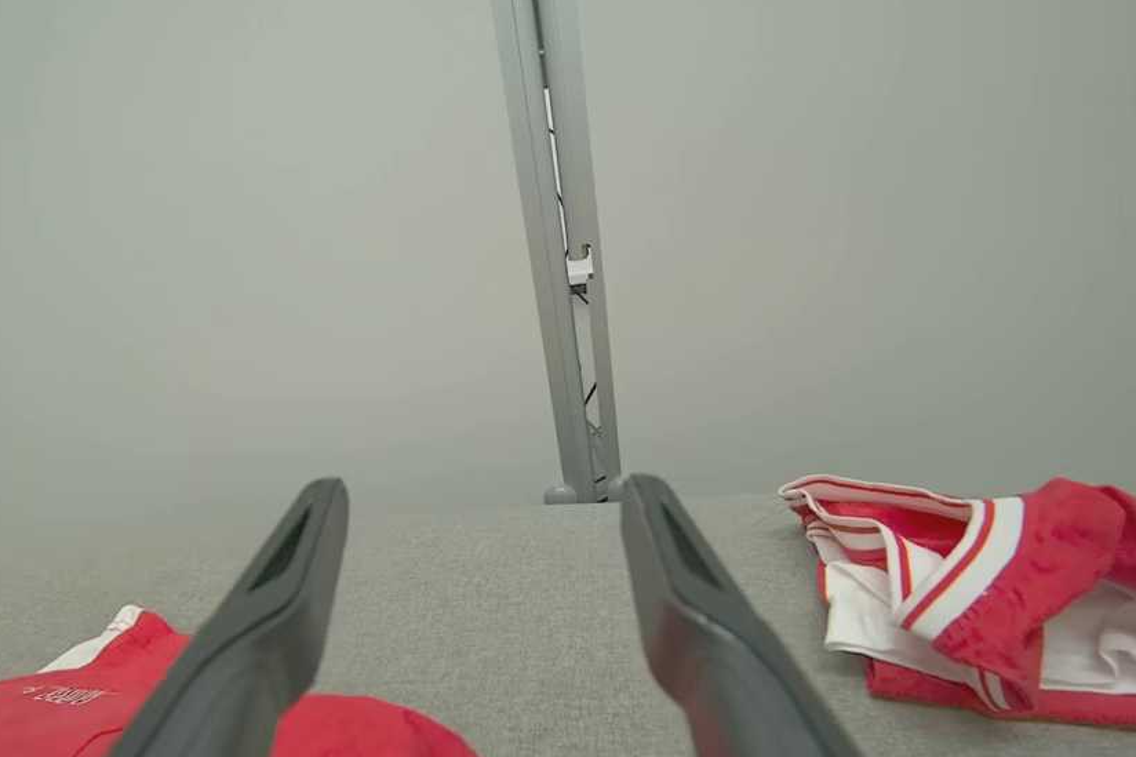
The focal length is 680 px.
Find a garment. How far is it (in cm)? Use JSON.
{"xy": [1048, 614], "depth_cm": 21.8}
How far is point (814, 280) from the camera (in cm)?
65.2
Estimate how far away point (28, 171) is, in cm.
74.4
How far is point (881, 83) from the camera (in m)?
0.58
